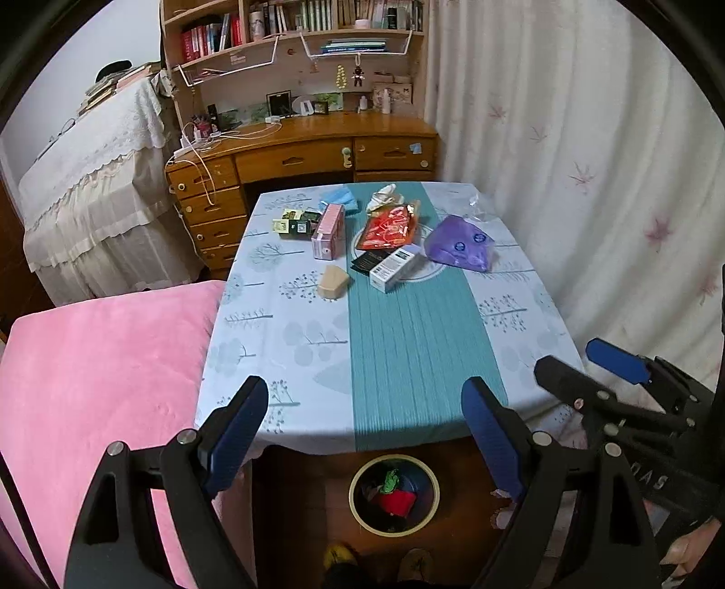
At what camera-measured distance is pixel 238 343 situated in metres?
0.432

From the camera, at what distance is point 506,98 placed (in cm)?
51.6

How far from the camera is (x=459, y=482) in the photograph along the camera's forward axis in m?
0.803

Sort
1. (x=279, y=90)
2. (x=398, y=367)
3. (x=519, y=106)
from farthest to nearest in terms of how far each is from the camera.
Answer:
1. (x=279, y=90)
2. (x=519, y=106)
3. (x=398, y=367)

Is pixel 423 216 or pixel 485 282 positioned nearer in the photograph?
pixel 485 282

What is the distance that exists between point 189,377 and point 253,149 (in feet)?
2.913

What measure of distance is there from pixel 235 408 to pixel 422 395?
1.074 ft

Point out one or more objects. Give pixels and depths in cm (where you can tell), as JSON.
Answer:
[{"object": "round trash bin", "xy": [393, 530]}, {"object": "table", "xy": [281, 345], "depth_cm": 43.1}]

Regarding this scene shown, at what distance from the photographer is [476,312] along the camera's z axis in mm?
464

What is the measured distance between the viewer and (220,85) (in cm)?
101.6

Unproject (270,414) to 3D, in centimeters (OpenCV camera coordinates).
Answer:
(-12.8, 15.3, 35.9)

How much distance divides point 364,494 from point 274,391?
2.096 ft

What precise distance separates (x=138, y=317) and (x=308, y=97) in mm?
1294

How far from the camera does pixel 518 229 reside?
61.9cm

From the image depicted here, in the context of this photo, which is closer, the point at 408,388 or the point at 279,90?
the point at 408,388

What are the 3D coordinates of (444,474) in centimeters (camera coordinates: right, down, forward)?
(29.5, 59.7, 83.0)

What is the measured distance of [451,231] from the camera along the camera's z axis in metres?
0.516

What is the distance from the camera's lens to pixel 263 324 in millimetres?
457
